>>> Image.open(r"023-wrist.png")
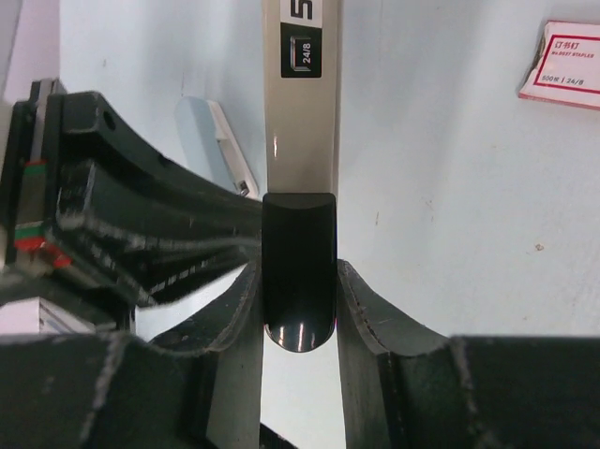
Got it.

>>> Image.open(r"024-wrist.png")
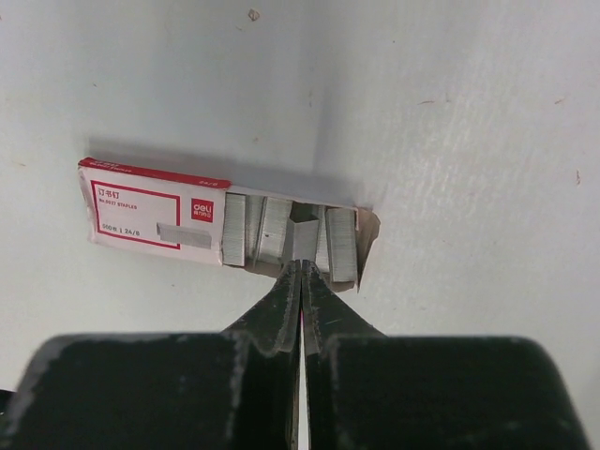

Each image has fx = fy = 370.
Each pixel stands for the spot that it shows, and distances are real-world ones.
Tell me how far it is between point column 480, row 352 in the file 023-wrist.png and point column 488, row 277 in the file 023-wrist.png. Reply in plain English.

Around 230 mm, point to point.

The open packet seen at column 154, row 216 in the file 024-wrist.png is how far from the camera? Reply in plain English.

Approximately 166 mm.

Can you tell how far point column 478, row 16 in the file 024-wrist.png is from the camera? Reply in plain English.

The camera is 129 mm from point column 478, row 16 in the file 024-wrist.png.

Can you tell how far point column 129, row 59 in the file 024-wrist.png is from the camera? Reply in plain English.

Its depth is about 150 mm.

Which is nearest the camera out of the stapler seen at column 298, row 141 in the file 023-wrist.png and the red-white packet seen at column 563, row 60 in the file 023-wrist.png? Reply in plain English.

The stapler is closer.

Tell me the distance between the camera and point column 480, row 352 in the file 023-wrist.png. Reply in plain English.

About 33 mm from the camera.

